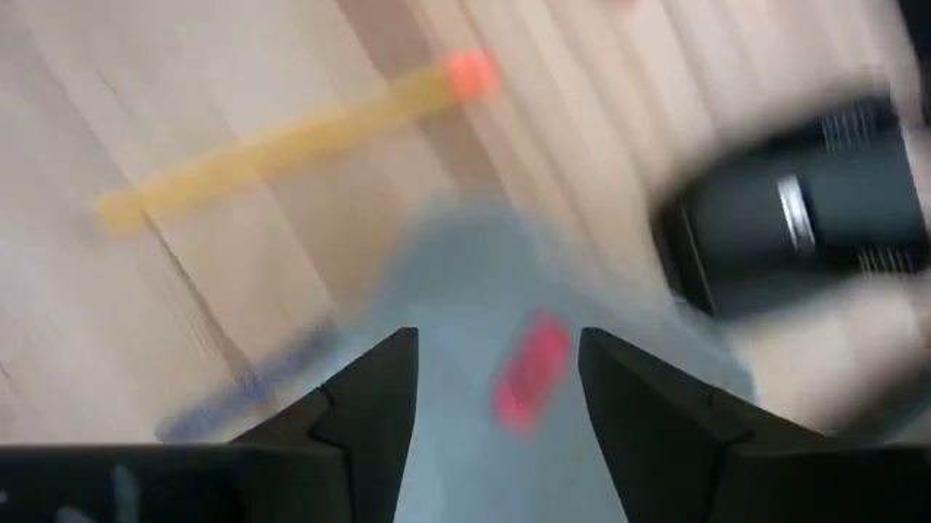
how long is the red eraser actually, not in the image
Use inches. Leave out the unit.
2.2
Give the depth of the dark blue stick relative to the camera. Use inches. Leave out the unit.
8.1
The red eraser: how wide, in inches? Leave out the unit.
1.1
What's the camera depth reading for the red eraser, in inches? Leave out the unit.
8.9
